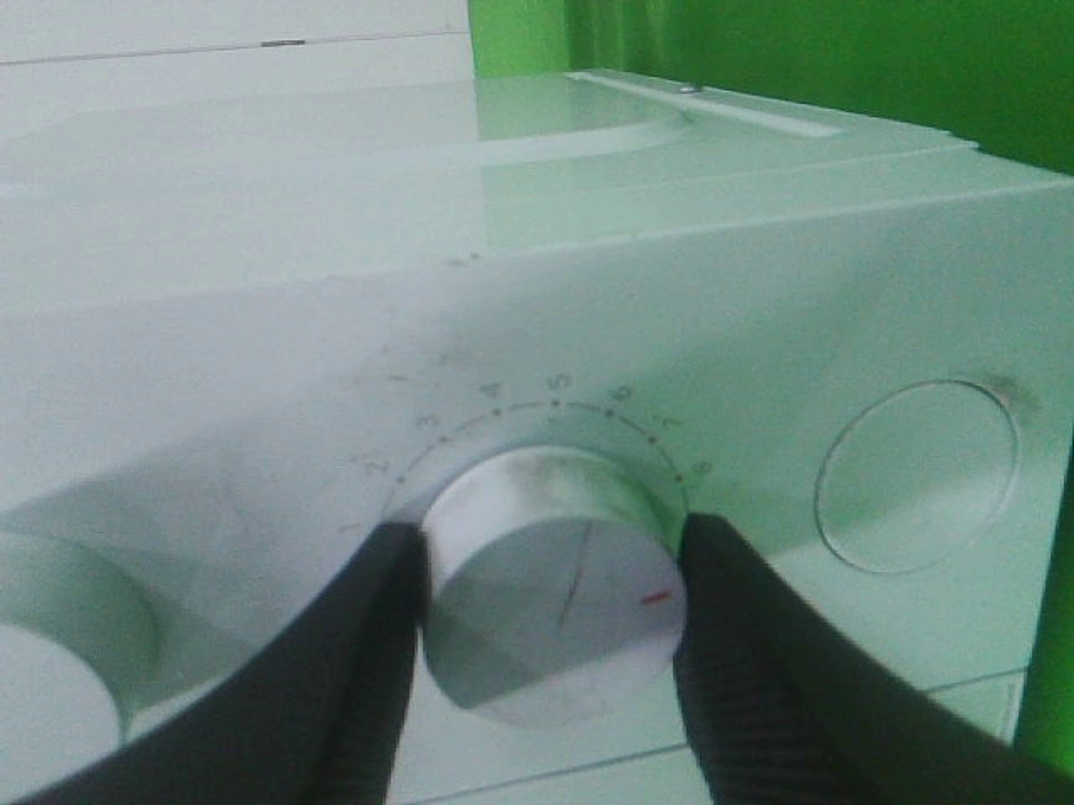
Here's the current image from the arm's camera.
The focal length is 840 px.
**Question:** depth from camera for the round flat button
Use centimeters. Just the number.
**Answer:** 13.5

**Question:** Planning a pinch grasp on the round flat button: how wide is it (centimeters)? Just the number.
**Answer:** 3.5

